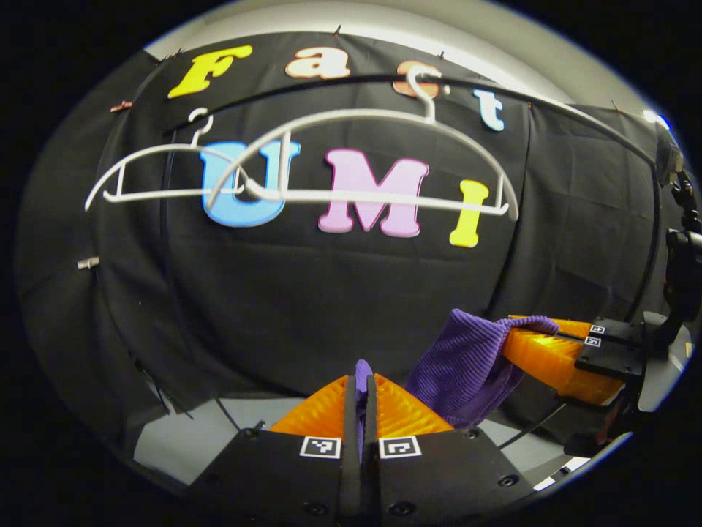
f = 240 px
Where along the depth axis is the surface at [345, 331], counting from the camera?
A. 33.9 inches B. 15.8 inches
A. 33.9 inches
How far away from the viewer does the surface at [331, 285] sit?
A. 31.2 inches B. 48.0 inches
A. 31.2 inches
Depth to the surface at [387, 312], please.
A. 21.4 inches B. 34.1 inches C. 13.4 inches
B. 34.1 inches
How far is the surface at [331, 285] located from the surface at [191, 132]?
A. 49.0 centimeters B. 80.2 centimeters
B. 80.2 centimeters
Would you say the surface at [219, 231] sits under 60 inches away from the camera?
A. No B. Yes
B. Yes
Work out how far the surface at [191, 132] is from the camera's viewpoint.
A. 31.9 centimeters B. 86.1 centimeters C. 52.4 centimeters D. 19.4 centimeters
C. 52.4 centimeters
